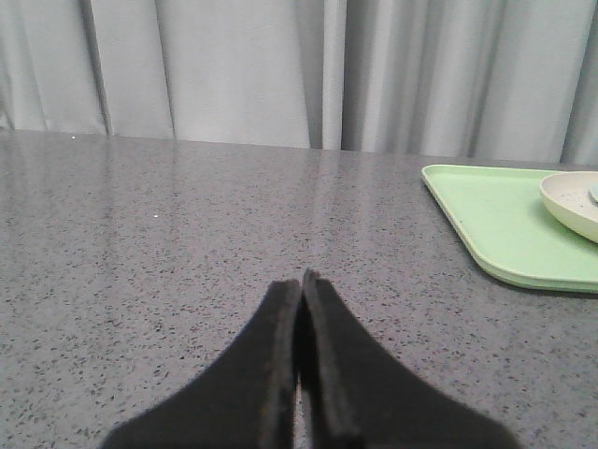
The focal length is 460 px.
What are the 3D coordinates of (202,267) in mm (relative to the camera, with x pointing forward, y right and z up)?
(324, -69, -45)

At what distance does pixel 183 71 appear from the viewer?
625 millimetres

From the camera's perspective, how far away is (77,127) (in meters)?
0.658

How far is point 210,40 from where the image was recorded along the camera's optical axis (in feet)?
1.990

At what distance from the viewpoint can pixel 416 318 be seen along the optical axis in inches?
10.92

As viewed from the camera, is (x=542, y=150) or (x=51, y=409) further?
(x=542, y=150)

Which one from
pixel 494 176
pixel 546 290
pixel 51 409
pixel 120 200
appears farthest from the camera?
pixel 494 176

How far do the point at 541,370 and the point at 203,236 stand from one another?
0.249 metres

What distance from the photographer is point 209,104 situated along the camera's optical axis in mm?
640

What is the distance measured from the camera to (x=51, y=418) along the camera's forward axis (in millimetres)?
197

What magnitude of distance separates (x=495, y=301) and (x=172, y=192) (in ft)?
1.022

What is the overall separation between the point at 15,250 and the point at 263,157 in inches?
12.61

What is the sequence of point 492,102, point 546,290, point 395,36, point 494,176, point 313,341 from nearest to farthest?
point 313,341, point 546,290, point 494,176, point 395,36, point 492,102

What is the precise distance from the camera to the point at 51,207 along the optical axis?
41.3 centimetres

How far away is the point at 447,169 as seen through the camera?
55.0 centimetres

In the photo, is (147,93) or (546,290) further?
(147,93)

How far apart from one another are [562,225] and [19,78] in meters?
0.693

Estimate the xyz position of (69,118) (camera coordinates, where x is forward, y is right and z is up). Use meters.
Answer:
(0.652, -0.325, 0.120)

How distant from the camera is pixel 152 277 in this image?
1.008ft

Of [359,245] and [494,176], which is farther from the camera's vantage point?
[494,176]

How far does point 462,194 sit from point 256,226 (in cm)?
23.6

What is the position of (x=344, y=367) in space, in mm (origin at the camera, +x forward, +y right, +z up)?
(75, 7, -27)

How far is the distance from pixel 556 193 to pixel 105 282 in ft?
1.397
